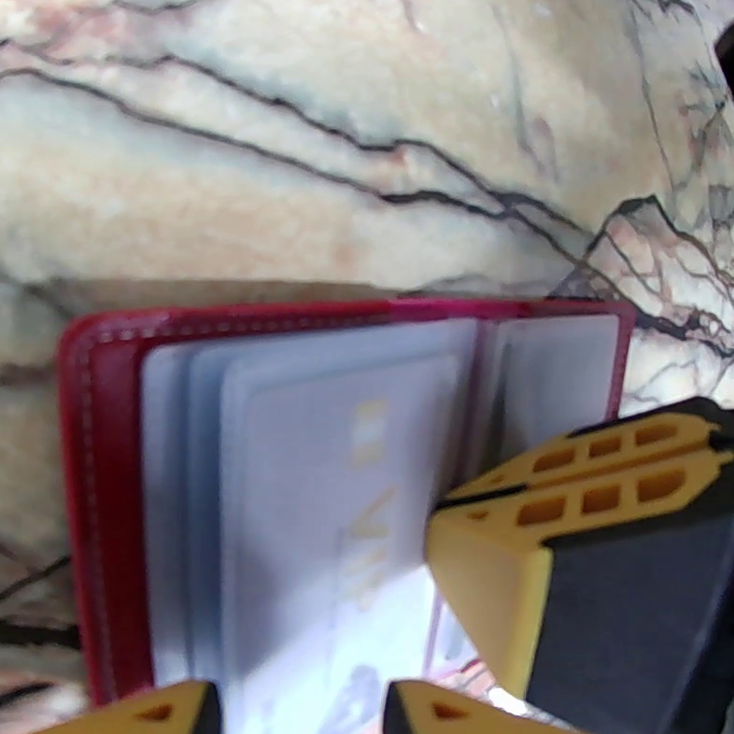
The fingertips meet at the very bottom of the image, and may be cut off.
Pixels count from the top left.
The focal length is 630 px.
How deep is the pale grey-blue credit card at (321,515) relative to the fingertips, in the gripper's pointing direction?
2.2 cm ahead.

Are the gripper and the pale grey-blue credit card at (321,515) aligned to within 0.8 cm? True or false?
False.

